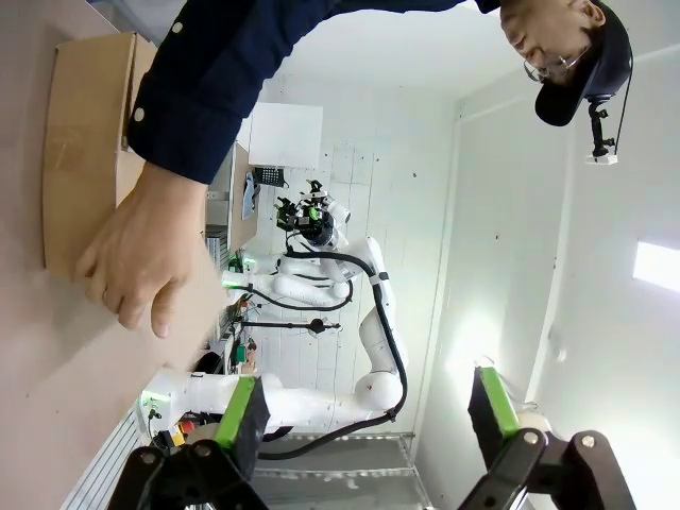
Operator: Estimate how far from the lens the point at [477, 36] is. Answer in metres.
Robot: Looks like 1.94 metres.
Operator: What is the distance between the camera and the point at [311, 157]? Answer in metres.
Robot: 2.31 metres or so.
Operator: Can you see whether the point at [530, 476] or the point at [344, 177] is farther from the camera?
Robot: I think the point at [344, 177].
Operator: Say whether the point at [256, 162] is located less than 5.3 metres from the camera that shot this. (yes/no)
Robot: Yes
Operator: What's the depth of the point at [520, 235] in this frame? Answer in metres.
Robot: I'd estimate 2.27 metres.
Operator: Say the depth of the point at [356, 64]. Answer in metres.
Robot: That's 2.65 metres.
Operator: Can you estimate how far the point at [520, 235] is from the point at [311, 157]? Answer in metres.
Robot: It's about 1.40 metres.
